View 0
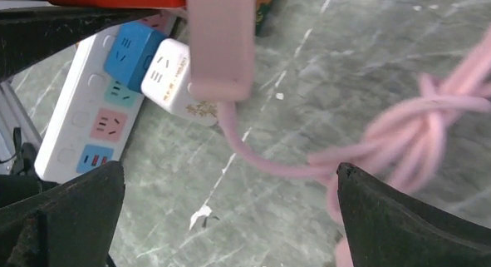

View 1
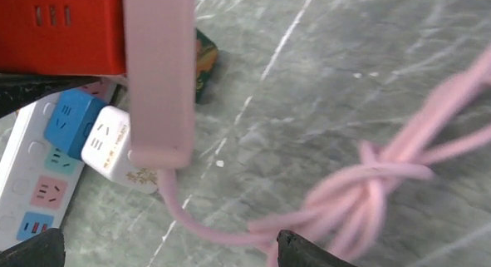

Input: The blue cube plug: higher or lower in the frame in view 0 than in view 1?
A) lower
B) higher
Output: B
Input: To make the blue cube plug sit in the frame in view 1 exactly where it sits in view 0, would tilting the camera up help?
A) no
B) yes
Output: A
